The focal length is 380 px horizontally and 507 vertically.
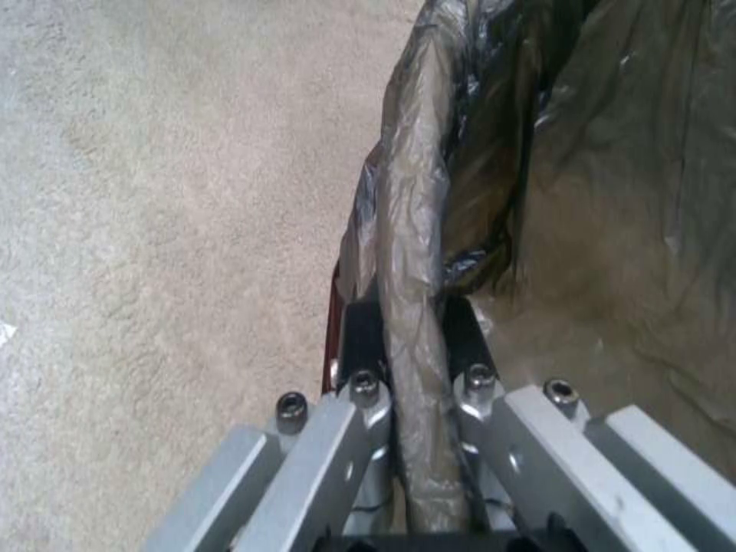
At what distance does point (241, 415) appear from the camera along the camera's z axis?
0.960ft

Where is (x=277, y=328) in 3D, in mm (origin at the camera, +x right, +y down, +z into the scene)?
(-75, 31, 316)

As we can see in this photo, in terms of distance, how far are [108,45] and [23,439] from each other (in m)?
0.27

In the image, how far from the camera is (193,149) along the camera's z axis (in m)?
0.35

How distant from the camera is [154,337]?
29.5 centimetres

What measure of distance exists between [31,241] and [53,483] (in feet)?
0.47

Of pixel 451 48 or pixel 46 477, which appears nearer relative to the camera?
pixel 451 48

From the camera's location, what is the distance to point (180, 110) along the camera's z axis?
361 mm

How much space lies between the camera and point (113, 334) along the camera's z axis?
28.9 centimetres

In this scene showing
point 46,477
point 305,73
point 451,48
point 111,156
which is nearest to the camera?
point 451,48

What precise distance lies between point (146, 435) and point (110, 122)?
219mm

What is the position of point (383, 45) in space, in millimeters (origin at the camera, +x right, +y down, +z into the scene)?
(21, -208, 440)

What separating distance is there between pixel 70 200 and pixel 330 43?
281 mm

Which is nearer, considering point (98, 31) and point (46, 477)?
point (46, 477)

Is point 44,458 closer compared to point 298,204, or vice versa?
point 44,458

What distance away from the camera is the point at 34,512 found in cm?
24.8

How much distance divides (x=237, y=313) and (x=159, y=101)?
0.597 feet

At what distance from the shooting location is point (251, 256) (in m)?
0.33

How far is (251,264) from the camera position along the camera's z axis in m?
0.33

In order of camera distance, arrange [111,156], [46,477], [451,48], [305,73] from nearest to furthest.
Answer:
[451,48] < [46,477] < [111,156] < [305,73]

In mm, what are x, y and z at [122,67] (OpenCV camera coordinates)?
(-236, -155, 358)

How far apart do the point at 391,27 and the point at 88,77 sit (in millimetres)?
321

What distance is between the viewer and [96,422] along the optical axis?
10.65 inches
